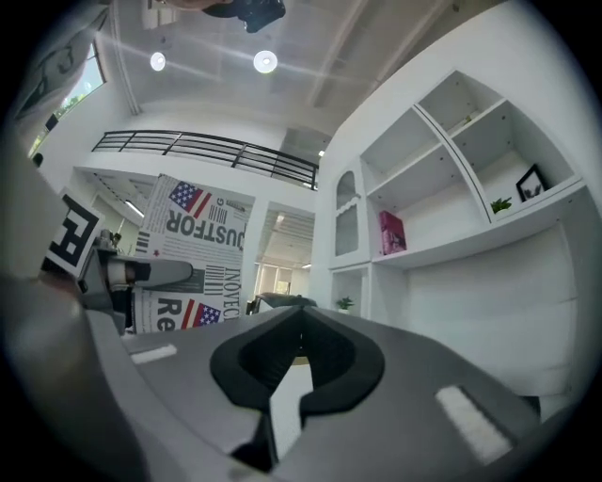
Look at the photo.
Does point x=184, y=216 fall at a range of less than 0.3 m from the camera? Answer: Yes
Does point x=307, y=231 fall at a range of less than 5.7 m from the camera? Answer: Yes
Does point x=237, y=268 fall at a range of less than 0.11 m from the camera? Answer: No
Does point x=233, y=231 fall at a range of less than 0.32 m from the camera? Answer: Yes
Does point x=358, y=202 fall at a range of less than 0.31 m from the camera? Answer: No
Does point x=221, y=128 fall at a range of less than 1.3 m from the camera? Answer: No
